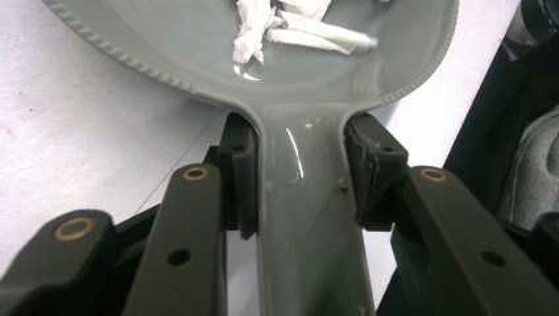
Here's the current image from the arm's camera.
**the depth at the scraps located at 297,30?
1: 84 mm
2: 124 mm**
2

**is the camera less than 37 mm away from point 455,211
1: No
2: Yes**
1

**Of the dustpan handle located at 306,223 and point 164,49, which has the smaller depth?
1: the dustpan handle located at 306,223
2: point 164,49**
1

